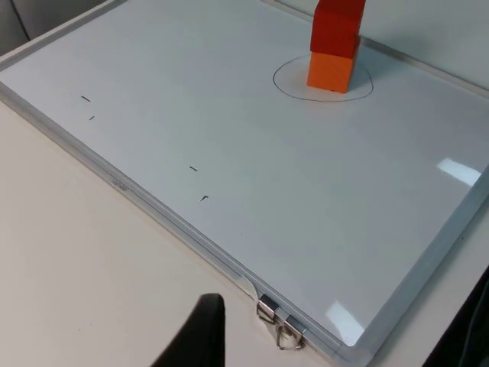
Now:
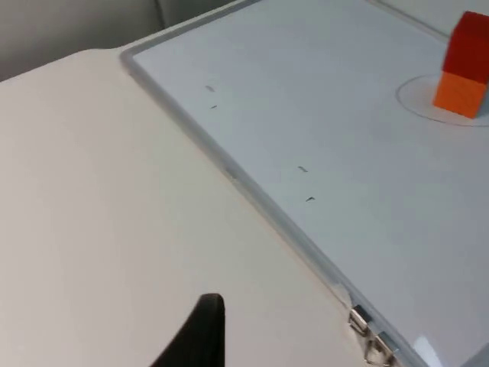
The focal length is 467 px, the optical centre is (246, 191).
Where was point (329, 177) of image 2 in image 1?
[221, 172]
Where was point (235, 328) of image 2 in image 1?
[145, 345]
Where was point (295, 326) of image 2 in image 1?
hidden
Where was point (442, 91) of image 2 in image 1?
[314, 71]
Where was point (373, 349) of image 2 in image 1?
[284, 334]
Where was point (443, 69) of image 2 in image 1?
[311, 49]
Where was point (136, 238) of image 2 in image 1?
[25, 273]
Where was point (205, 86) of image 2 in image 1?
[80, 97]
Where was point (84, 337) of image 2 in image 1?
out of view
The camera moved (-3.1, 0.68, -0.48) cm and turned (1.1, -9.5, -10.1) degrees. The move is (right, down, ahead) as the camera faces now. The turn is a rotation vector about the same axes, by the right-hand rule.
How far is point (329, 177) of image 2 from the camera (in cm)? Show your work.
Same point in image 1: (221, 172)
Lens distortion: small
Without the rotation = (221, 172) rotated by (-1.1, 9.5, 10.1) degrees = (301, 184)
Parallax in x = 301 − 329 = -28 px
Pixels from centre = 301 − 246 = 55 px
Depth = (focal length × move right − pixels from centre × move ahead) ÷ parallax = (467 × (-3.1) − 55 × (-0.48)) ÷ (-28) = (-1447.7 − (-26.4)) ÷ (-28) = -1421.3 ÷ (-28) = 50.8 cm
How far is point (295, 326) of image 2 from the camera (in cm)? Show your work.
Same point in image 1: hidden, so can't triangulate
Estimated depth ≈ 40.8 cm
